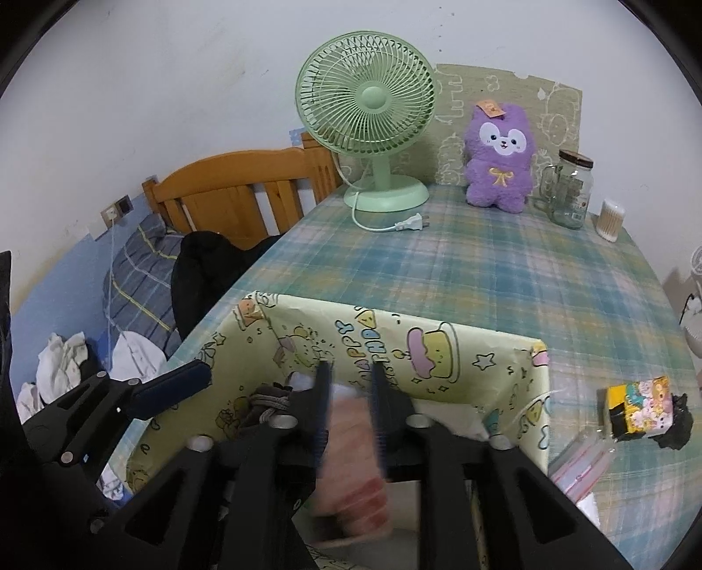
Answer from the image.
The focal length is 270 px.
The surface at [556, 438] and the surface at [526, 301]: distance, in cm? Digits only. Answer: 16.4
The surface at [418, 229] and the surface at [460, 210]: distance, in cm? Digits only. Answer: 11.3
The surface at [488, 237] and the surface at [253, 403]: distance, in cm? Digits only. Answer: 38.4
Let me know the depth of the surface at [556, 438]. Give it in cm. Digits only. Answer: 15.3
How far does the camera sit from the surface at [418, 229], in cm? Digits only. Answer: 40.5
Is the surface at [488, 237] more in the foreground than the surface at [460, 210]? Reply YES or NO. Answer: YES
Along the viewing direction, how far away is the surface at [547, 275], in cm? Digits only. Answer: 29.1
